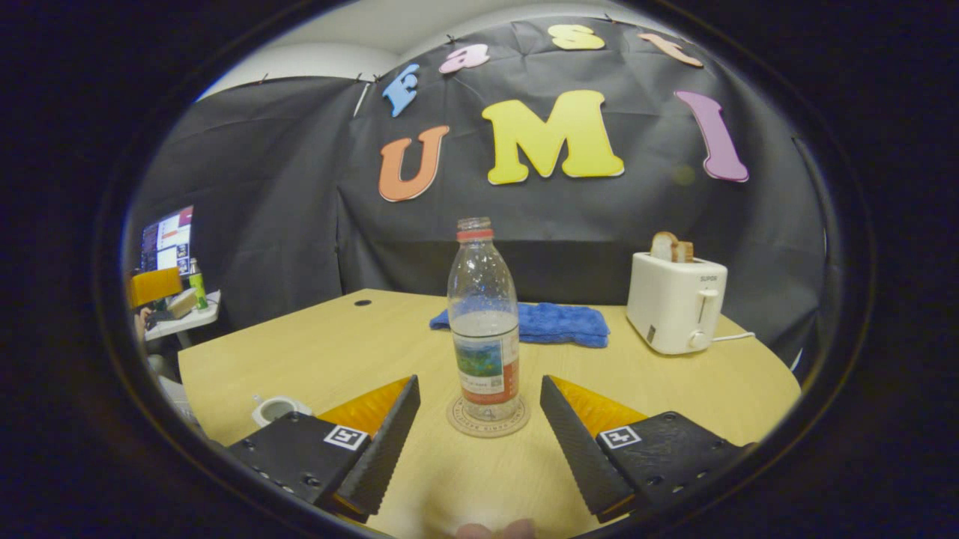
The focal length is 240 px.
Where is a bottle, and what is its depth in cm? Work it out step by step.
Position in the image: (481, 290)
Endpoints: (450, 320), (518, 317)
Apparent size = √((518 - 450)² + (320 - 317)²) = 68 px
Actual size ≈ 6.2 cm
Distance from the camera = focal length × actual size / apparent size = 240 × 6.2 / 68 = 21.9 cm
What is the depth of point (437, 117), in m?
0.723
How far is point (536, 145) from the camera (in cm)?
55.4
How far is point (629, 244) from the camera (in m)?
0.497
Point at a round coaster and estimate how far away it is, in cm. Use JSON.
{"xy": [484, 429], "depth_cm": 21.3}
